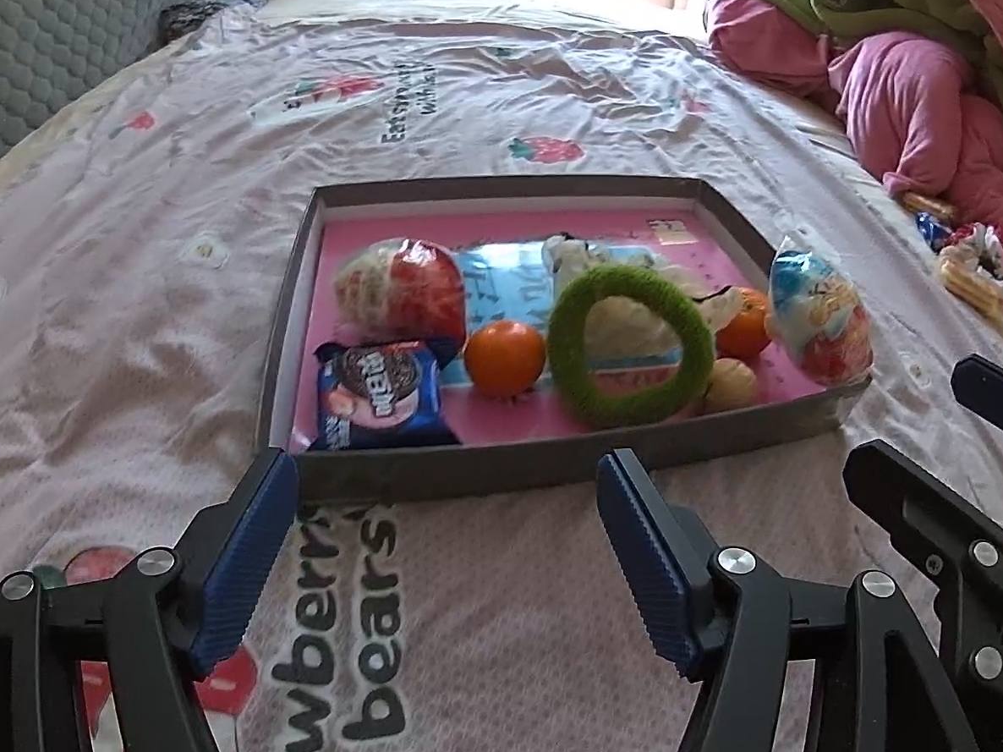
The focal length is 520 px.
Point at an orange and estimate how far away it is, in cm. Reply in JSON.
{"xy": [503, 359], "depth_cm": 23.6}
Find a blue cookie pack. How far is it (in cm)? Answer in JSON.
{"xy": [380, 394], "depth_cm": 22.0}
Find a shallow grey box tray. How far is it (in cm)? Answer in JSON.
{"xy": [528, 474], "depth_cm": 20.5}
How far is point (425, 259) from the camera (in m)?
0.255
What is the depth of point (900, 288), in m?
0.330
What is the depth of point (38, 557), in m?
0.159
